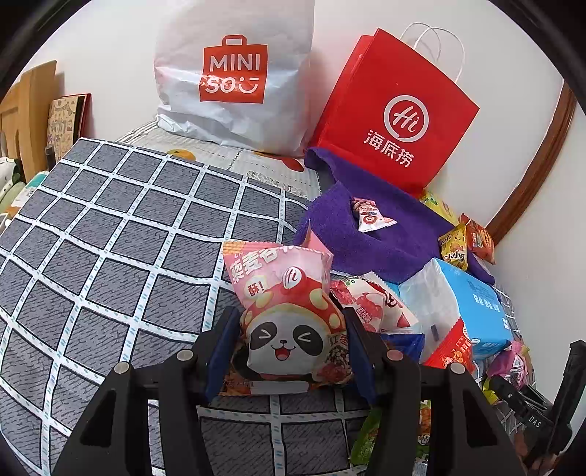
Question: Along the viewing direction, how far away is the point at (x=143, y=110)?
1. 172 mm
2. 41 mm
3. 84 mm
4. 351 mm
Answer: 4

Question: Range to the point at (x=173, y=189)?
1. 176 mm
2. 119 mm
3. 389 mm
4. 262 mm
Answer: 1

Question: What is the true 3D distance from the point at (x=312, y=332) to the point at (x=432, y=261)?
1. 153 mm
2. 71 mm
3. 104 mm
Answer: 1

Question: which is nearer, the point at (x=432, y=261) or the point at (x=136, y=337)
1. the point at (x=136, y=337)
2. the point at (x=432, y=261)
Answer: 1

Question: What's the depth of the point at (x=312, y=332) in this frame?
1. 96 mm
2. 152 mm
Answer: 1

Question: Is the point at (x=199, y=309) located more distant from the camera compared to the point at (x=405, y=141)?
1. No
2. Yes
Answer: 1

Question: So how far is the point at (x=143, y=110) from the point at (x=136, y=337)?
1. 196 mm
2. 317 mm
3. 122 mm
4. 512 mm
Answer: 4

